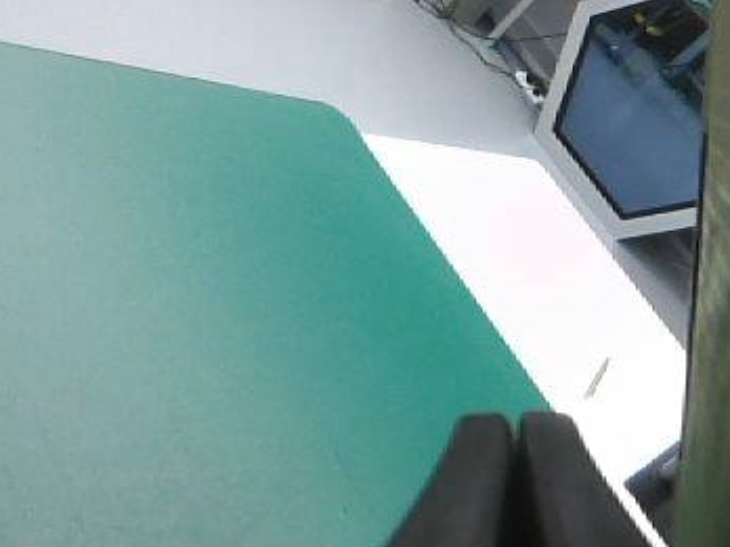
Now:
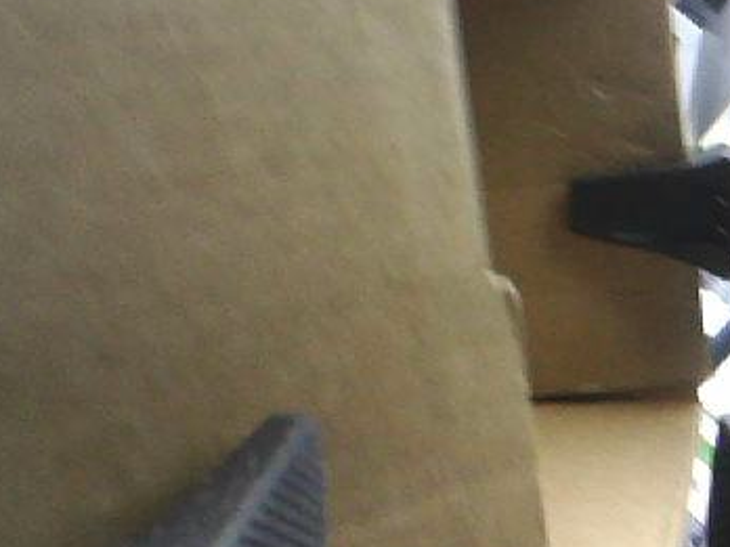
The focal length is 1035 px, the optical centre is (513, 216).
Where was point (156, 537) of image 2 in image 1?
on the gripper
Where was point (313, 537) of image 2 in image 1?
on the gripper
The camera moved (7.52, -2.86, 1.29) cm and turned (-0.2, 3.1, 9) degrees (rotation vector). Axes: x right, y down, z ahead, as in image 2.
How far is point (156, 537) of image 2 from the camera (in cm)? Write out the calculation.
Match in image 1: it moves with the camera, so can't triangulate
Estimated depth ≈ 8.8 cm
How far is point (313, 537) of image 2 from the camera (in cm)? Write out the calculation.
Match in image 1: it moves with the camera, so can't triangulate
Estimated depth ≈ 11.3 cm
